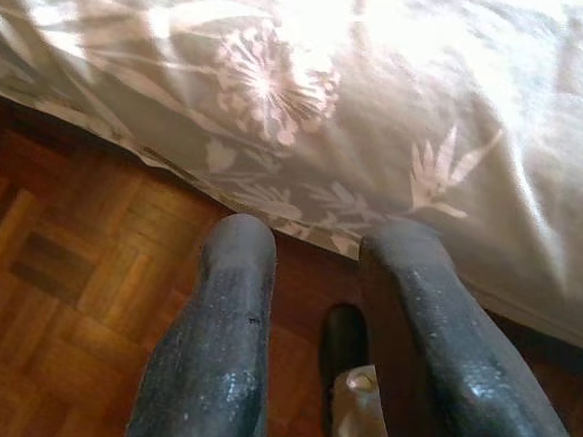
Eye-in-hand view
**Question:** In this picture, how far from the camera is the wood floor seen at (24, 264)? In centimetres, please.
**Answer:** 74.2 cm

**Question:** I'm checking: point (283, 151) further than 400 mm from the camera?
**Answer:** No

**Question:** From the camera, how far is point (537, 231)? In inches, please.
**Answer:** 11.3 in

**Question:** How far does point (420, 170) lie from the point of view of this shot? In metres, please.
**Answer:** 0.294 m

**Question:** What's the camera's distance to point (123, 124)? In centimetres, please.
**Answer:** 36.5 cm

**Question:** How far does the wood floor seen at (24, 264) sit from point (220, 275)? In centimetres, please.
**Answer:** 79.9 cm

